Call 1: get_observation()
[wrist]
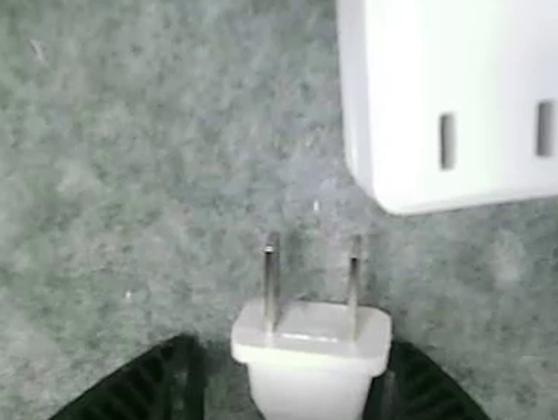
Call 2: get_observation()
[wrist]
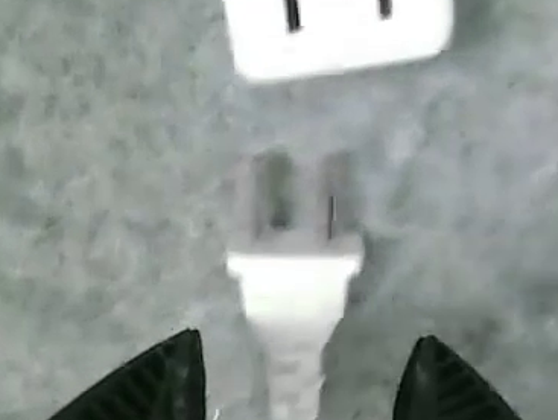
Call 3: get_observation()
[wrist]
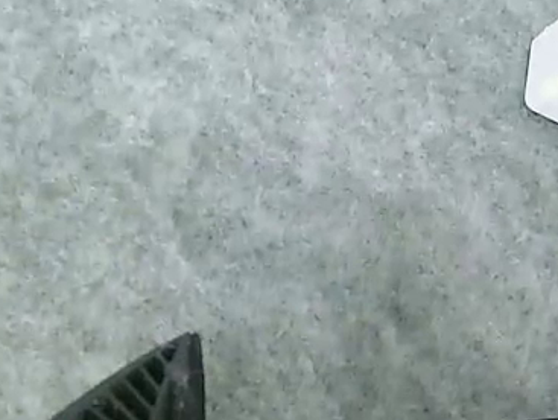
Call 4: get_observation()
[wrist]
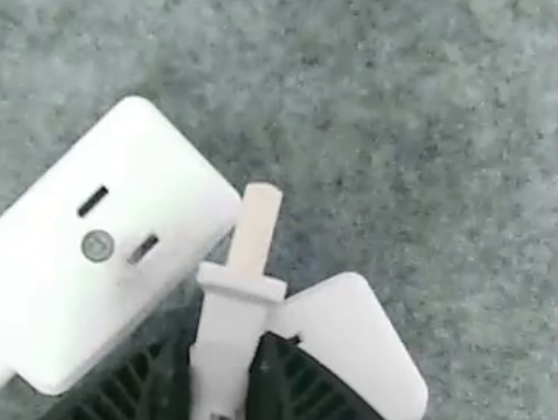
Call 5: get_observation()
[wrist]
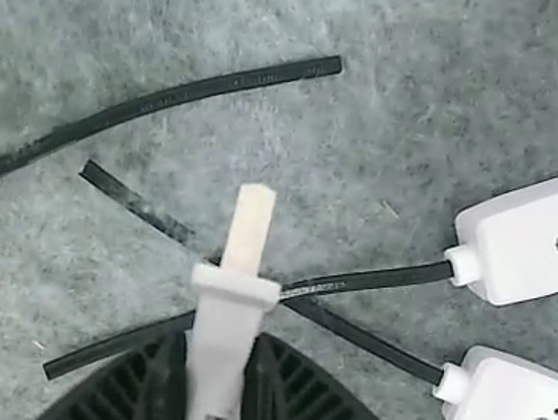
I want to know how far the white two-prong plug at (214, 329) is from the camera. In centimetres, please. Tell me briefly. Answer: About 12.4 cm from the camera.
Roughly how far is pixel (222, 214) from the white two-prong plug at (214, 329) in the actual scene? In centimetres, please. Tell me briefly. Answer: Best guess: 9.1 cm.
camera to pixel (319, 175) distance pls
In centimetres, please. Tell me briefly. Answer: Close to 21.4 cm.
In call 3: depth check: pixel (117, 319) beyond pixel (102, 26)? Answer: no
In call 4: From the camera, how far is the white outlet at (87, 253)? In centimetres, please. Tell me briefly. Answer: The camera is 11.8 cm from the white outlet at (87, 253).
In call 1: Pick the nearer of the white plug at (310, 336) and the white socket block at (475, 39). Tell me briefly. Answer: The white socket block, I think.
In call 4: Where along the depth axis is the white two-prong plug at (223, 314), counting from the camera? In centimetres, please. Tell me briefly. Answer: About 11.9 cm.
